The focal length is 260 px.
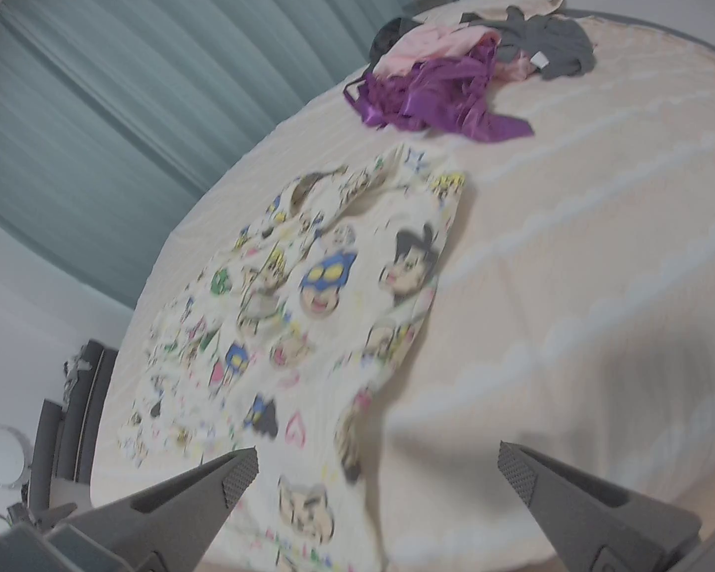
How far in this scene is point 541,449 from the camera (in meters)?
0.086

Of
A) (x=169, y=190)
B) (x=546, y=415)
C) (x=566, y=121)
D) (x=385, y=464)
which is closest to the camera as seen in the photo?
(x=546, y=415)

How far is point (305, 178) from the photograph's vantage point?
0.327 meters

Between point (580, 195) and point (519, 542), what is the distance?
216 mm

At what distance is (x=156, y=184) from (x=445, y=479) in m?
2.033

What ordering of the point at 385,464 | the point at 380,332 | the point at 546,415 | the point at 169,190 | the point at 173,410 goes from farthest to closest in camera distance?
1. the point at 169,190
2. the point at 173,410
3. the point at 380,332
4. the point at 385,464
5. the point at 546,415

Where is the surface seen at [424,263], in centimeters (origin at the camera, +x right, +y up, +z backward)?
(4.5, 1.5, -17.2)

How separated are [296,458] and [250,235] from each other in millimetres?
307

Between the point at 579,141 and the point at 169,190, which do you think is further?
the point at 169,190

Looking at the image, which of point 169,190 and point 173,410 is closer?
point 173,410

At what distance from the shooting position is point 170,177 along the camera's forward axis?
1.398m

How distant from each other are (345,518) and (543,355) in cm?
14.6

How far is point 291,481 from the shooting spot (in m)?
0.143

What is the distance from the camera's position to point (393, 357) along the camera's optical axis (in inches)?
5.92

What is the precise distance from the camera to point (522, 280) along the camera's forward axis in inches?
5.43

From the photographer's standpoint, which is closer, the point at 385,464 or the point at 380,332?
the point at 385,464

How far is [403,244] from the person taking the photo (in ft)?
0.573

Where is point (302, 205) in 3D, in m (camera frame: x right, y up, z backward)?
(-0.070, 0.103, -0.323)

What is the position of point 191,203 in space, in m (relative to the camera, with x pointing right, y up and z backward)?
(-1.117, 0.581, -1.564)

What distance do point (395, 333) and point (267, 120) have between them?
162.2 cm

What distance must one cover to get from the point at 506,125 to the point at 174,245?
1.234 metres

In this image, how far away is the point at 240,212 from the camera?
1.828ft

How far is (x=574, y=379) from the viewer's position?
9.5cm
